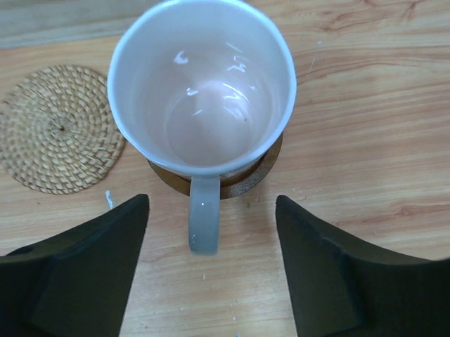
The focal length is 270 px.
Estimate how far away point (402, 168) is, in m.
0.216
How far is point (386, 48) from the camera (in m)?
0.229
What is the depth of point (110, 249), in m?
0.100
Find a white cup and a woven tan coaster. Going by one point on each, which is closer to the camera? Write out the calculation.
White cup: pixel (202, 82), depth ≈ 19.7 cm
Woven tan coaster: pixel (61, 140), depth ≈ 21.7 cm
Depths: 19.7 < 21.7
Answer: white cup
